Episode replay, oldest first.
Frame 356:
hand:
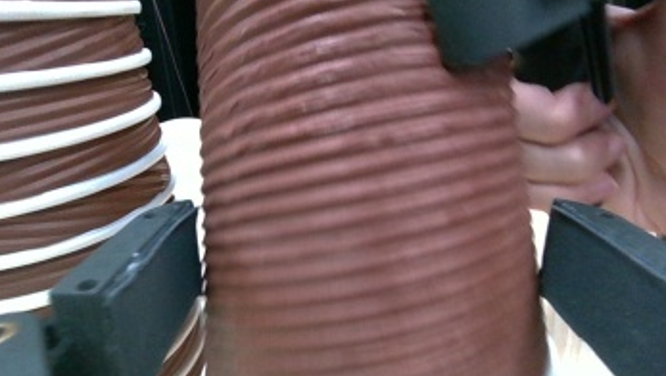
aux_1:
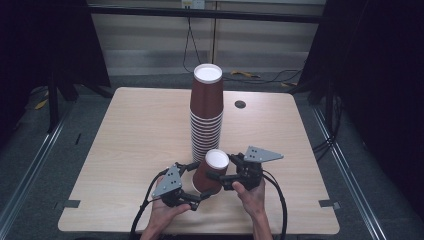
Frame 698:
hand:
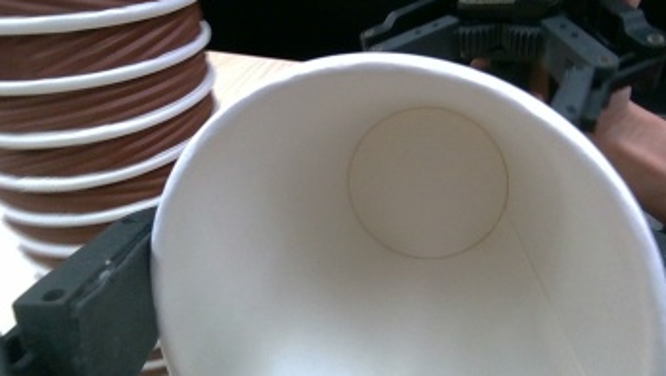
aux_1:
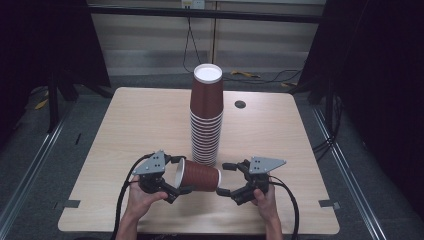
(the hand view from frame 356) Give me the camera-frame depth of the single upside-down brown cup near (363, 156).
About 76 millimeters from the camera.
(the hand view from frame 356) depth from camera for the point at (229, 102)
I'd estimate 86 millimeters.
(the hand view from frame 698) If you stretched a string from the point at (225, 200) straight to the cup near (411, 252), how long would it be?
~68 millimeters
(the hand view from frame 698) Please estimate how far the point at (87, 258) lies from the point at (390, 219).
Estimated: 80 millimeters.
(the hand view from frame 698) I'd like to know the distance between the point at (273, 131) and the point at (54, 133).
About 85 millimeters.
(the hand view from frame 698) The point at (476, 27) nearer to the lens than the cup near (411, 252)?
no
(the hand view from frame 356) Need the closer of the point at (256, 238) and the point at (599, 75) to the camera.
The point at (256, 238) is closer to the camera.
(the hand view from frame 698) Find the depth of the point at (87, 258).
Looks like 60 millimeters.
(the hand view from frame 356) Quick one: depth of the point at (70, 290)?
Estimated at 61 millimeters.
